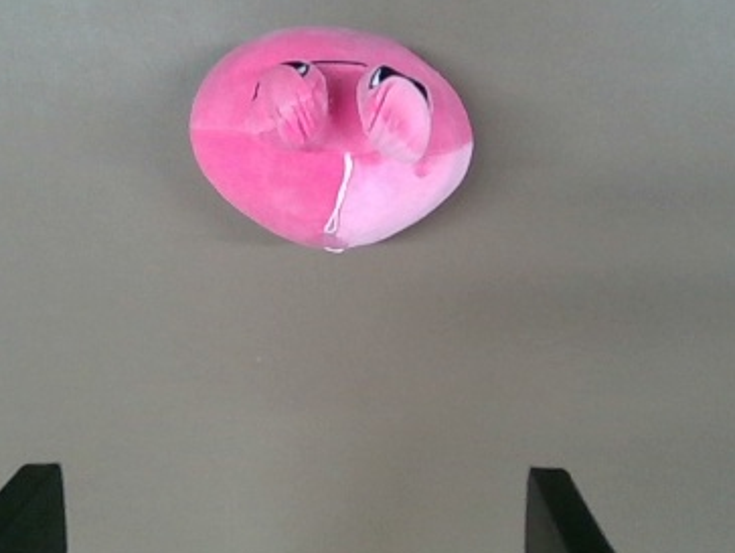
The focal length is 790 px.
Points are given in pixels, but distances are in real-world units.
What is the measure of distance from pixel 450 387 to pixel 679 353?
187 mm

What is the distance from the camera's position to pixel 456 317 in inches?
25.14

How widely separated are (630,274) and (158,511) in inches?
17.26

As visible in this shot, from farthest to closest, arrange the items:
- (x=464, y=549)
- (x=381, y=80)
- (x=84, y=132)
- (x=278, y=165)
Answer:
(x=464, y=549) → (x=84, y=132) → (x=278, y=165) → (x=381, y=80)

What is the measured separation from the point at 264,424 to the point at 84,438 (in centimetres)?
15.3

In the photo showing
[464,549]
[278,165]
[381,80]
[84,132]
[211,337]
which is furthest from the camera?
[464,549]

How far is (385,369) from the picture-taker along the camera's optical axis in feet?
2.128

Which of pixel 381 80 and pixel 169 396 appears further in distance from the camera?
pixel 169 396

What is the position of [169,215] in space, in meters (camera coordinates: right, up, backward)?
(-0.157, 0.048, -0.616)

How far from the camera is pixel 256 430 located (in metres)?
0.660

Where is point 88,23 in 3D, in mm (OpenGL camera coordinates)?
(-214, 193, -579)

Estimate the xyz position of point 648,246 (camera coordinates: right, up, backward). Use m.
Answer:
(0.222, 0.025, -0.626)

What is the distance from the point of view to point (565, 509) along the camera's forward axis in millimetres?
143

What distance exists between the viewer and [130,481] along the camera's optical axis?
0.670 m

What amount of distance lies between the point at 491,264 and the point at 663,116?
17.4cm

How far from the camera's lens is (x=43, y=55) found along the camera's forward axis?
0.585m

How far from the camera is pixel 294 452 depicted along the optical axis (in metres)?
0.665

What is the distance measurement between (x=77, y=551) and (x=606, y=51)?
602 mm

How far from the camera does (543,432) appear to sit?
0.663 metres

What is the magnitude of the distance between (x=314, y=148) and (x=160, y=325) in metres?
0.241

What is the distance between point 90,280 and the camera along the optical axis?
62.8 cm

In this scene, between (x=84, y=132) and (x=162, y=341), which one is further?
(x=162, y=341)
